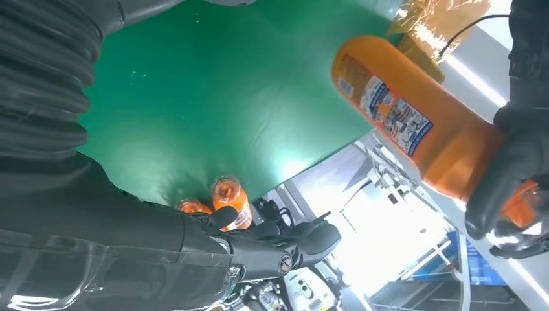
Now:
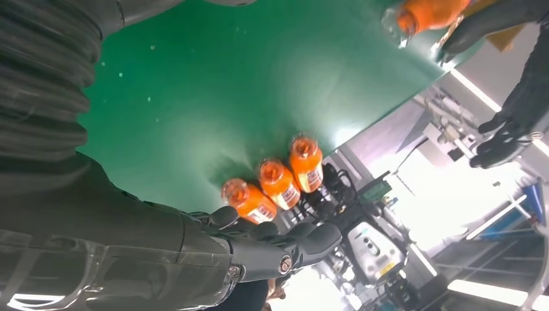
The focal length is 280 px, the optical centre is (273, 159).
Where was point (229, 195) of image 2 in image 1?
hidden
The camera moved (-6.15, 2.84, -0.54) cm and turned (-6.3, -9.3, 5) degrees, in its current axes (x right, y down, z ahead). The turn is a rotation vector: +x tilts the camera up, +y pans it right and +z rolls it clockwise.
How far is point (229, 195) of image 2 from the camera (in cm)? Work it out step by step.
In image 1: hidden, so can't triangulate
Depth by eye ~ 55.8 cm
